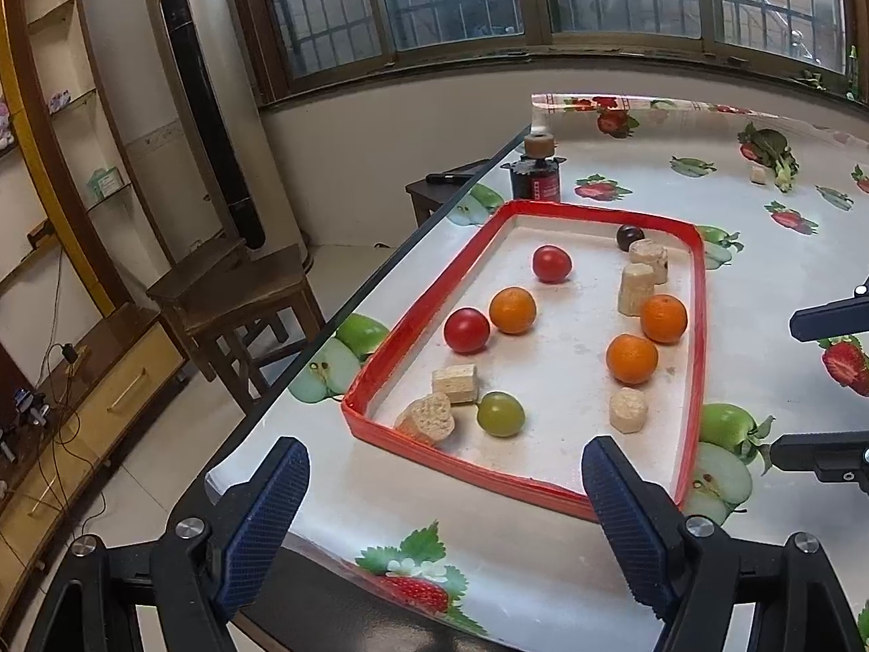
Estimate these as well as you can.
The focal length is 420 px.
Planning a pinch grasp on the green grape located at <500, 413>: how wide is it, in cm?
2.8 cm
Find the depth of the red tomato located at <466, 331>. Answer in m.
0.289 m
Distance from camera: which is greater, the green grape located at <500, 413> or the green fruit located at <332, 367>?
The green fruit
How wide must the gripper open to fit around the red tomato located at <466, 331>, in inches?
1.3 in
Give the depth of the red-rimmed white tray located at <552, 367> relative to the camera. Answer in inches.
10.9 in
